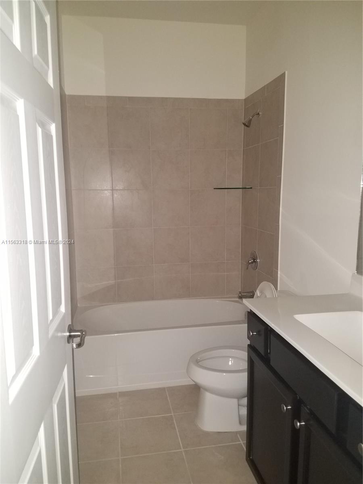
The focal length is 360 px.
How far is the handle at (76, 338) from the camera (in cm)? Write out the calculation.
Endpoints: (72, 326), (72, 348)
Real span ≈ 7.2 cm
Span in the image = 348 - 326 = 22 px
Distance from the camera = focal length · real span / span in the image = 360 · 7.2 / 22 = 117.8 cm
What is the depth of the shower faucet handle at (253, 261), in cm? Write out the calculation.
Endpoints: (255, 251), (252, 269)
Real span ≈ 15.4 cm
Span in the image = √((255 - 252)² + (269 - 251)²) = 18 px
Distance from the camera = focal length · real span / span in the image = 360 · 15.4 / 18 = 308.0 cm
